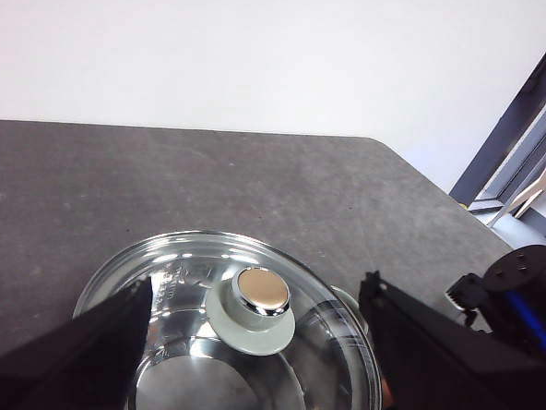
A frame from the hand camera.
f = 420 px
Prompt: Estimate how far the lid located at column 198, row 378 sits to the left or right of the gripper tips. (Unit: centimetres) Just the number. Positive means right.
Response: -5.7

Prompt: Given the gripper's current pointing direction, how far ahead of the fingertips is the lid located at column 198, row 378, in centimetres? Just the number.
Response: 20.8

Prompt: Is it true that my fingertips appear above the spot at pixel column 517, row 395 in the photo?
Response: yes

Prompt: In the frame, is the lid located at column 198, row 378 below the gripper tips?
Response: yes

